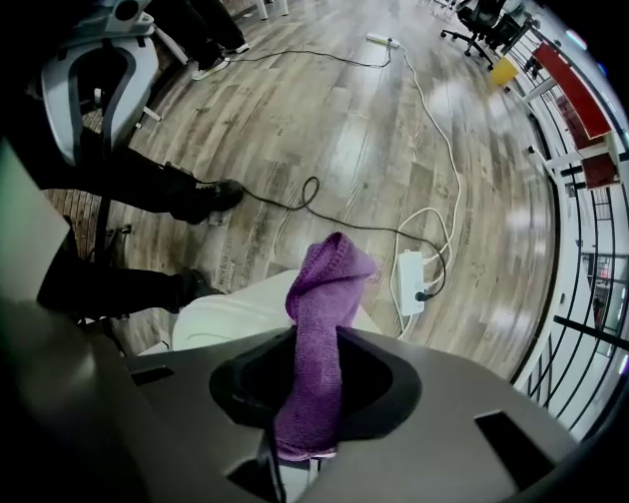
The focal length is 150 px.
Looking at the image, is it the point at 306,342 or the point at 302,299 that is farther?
the point at 302,299

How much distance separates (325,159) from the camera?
0.490 meters

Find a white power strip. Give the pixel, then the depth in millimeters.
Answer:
[412, 280], 446 millimeters

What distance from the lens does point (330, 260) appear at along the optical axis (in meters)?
0.107

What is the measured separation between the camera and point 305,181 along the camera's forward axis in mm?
497

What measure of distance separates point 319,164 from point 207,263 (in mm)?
568

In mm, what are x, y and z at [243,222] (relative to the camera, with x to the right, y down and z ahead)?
(-259, -107, 515)

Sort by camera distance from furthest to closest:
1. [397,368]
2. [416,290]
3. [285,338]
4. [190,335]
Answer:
[416,290] > [190,335] > [285,338] > [397,368]

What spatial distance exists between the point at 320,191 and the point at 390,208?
247 mm

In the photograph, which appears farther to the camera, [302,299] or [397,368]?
[302,299]

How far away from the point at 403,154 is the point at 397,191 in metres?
0.163

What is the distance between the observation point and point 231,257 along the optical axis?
0.518 meters

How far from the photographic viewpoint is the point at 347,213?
0.489m

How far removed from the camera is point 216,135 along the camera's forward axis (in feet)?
1.689

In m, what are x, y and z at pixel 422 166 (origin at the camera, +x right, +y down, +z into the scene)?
(0.415, -0.331, 0.463)

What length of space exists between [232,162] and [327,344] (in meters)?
0.686

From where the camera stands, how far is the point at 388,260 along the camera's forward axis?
48.0 centimetres

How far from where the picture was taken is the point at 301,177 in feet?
1.632
